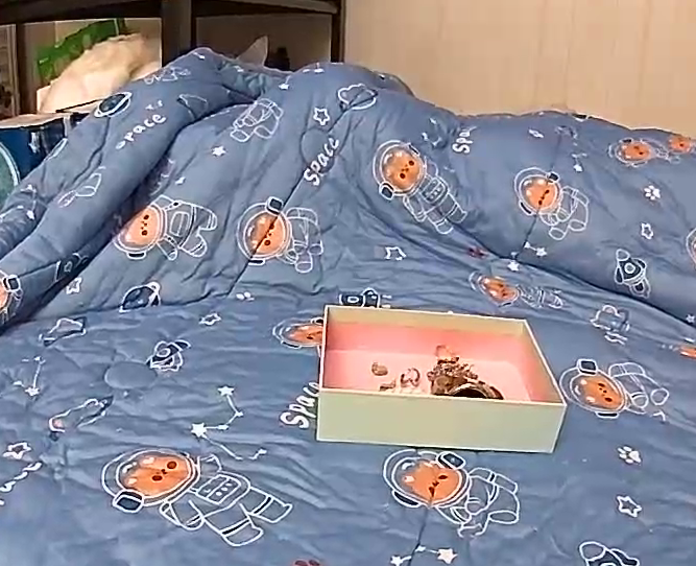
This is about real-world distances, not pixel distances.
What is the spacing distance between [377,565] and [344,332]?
0.933 ft

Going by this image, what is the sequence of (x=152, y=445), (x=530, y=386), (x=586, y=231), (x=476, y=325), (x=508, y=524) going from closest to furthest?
(x=508, y=524)
(x=152, y=445)
(x=530, y=386)
(x=476, y=325)
(x=586, y=231)

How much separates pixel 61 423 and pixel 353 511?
0.822ft

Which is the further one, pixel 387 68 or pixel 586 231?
pixel 387 68

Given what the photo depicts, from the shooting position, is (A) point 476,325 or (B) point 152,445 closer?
(B) point 152,445

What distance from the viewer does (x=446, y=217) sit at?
32.36 inches

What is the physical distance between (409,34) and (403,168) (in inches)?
38.45

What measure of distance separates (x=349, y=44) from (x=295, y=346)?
129.1 centimetres

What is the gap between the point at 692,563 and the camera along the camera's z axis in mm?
373

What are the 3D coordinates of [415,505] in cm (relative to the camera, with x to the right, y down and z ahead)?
(4.9, 15.3, 42.5)

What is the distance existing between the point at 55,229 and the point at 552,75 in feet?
4.255

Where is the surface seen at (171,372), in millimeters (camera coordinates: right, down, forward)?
(-160, 79, 563)

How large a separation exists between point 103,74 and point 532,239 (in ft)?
2.455

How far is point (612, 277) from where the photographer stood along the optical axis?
2.567 ft

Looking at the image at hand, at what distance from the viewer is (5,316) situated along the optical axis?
60.1 centimetres

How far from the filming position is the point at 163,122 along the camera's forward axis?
0.779 metres

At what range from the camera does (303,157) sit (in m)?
0.769

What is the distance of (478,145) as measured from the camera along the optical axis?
0.864m

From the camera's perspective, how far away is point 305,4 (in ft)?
4.667

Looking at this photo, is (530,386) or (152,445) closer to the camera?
(152,445)

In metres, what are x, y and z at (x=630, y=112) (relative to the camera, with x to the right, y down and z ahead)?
(0.711, -0.457, 1.479)

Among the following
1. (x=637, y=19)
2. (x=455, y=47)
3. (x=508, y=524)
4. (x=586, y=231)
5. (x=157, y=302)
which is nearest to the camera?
(x=508, y=524)

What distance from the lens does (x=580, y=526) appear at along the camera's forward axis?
16.07 inches
